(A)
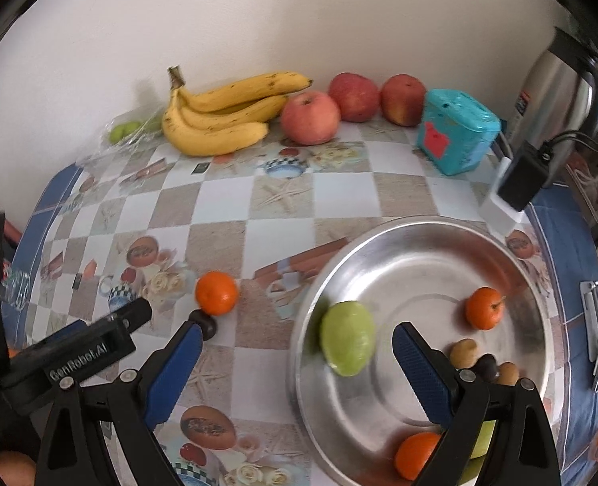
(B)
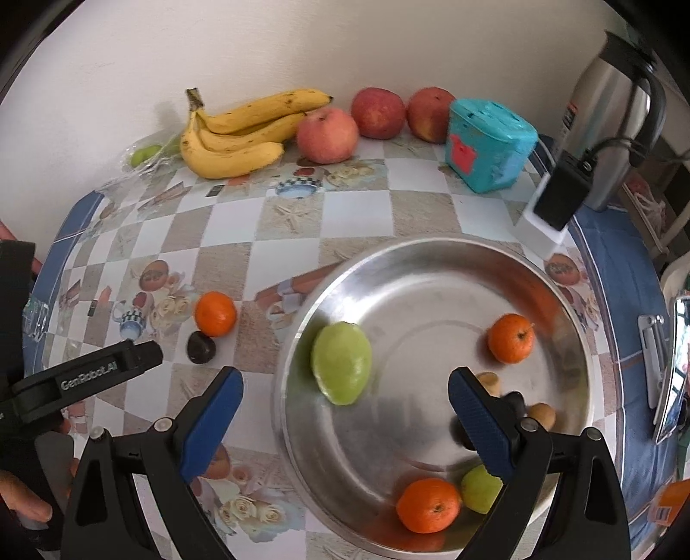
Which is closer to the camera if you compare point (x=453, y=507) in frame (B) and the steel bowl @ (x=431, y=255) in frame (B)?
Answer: Point (x=453, y=507) in frame (B)
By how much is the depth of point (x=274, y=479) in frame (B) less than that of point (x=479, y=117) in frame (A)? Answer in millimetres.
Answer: 29 mm
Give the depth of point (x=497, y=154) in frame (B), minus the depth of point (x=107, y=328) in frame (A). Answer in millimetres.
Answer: 104 mm
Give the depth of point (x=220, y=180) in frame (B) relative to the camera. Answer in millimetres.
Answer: 299 mm
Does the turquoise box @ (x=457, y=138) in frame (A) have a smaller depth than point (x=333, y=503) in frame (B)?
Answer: No
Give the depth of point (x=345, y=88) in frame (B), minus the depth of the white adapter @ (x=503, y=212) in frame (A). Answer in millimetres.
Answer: 114 mm
